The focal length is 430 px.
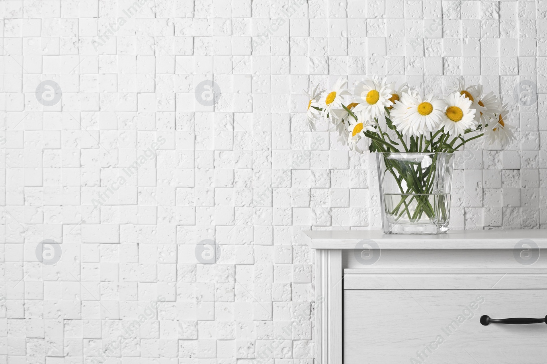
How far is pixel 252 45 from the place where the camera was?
133 centimetres

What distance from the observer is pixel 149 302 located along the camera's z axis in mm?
1337

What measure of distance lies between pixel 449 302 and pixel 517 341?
0.17 m

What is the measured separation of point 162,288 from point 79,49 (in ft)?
2.58

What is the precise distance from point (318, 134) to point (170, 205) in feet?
1.65

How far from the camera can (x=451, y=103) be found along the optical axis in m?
0.99

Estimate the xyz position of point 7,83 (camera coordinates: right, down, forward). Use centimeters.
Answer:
(-83, -31, 137)

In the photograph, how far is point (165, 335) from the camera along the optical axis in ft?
4.37

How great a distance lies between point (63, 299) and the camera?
1.35 metres

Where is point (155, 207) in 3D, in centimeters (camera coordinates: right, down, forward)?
(-36, 8, 134)

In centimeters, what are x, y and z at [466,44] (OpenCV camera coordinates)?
(59, -43, 131)

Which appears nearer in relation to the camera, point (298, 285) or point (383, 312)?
point (383, 312)

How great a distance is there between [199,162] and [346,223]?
0.49m

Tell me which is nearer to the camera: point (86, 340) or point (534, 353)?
point (534, 353)

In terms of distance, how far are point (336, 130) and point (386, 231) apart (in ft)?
0.94

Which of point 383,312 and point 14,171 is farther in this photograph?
point 14,171

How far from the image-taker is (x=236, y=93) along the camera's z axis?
4.37 feet

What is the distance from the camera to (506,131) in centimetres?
107

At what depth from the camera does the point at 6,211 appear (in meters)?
1.37

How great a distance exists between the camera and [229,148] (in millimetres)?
1333
